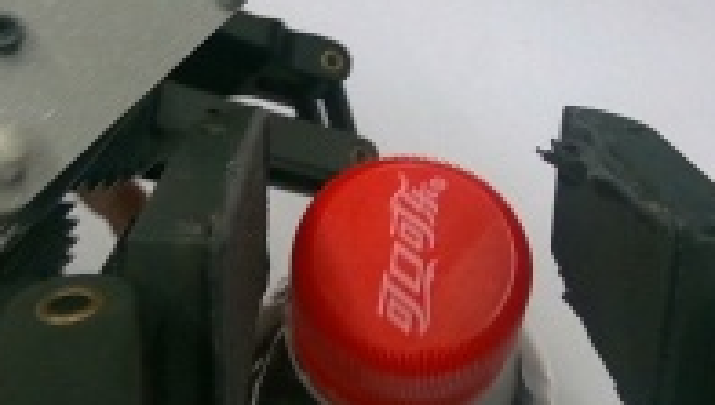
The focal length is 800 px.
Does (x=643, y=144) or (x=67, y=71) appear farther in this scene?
(x=643, y=144)

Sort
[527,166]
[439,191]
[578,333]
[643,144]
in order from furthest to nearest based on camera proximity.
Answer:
1. [527,166]
2. [578,333]
3. [643,144]
4. [439,191]

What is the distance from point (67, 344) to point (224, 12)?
1.42 inches

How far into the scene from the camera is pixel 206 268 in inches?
3.42

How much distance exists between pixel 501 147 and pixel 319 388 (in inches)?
10.42

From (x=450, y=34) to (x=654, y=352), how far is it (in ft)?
0.983

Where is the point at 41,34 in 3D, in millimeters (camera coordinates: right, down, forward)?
(-29, -15, 71)

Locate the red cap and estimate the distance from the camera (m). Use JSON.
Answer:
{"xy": [410, 290], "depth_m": 0.085}

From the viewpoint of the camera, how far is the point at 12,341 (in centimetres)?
7.8

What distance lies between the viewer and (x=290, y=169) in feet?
0.530

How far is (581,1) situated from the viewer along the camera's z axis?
0.390 m

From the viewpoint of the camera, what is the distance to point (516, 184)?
1.106ft

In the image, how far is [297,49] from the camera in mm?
167

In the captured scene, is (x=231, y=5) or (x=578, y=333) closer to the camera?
(x=231, y=5)

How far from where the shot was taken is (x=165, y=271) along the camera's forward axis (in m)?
0.087

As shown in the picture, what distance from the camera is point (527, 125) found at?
352 mm

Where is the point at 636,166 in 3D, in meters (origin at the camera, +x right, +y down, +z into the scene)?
(0.037, -0.005, 0.106)

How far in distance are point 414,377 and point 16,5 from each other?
53 millimetres
